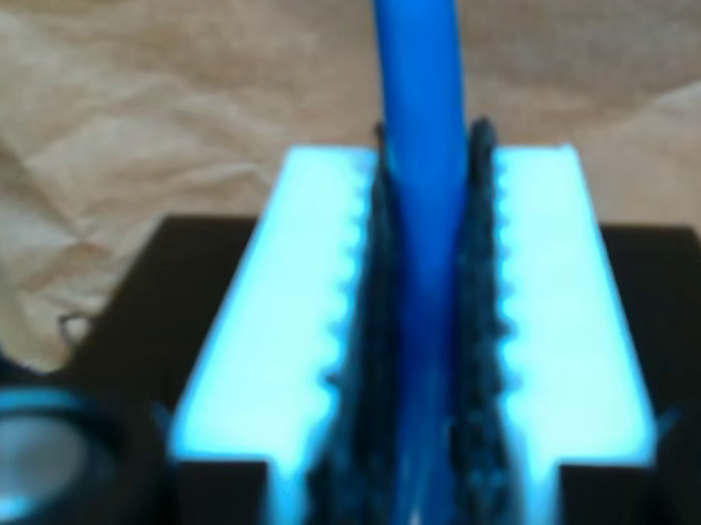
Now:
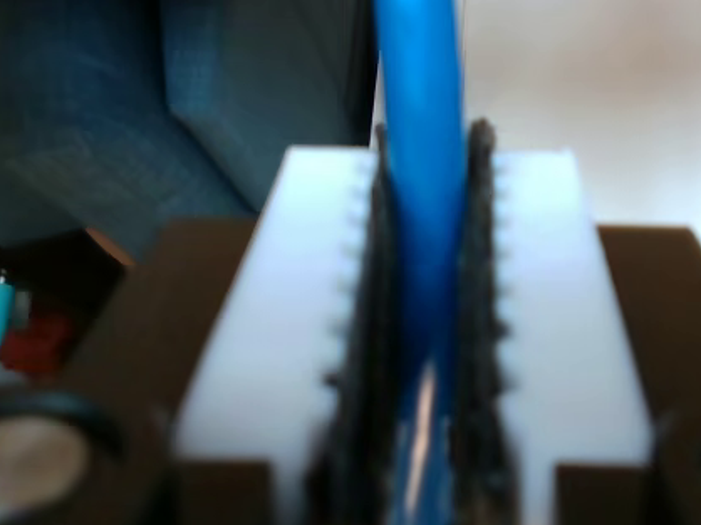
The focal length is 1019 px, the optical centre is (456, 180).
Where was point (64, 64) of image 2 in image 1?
out of view
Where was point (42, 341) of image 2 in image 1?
out of view
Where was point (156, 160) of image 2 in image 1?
out of view
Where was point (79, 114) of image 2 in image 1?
out of view
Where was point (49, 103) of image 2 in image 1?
out of view
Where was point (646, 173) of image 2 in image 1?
out of view
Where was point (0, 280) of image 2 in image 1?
out of view
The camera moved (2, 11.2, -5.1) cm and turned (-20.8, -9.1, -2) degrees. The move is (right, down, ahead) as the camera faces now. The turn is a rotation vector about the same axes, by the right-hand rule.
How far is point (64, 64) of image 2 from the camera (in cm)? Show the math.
In image 1: out of view, so can't triangulate
Estimated depth ≈ 109.2 cm
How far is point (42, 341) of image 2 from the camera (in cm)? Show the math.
In image 1: out of view, so can't triangulate
Estimated depth ≈ 312.8 cm
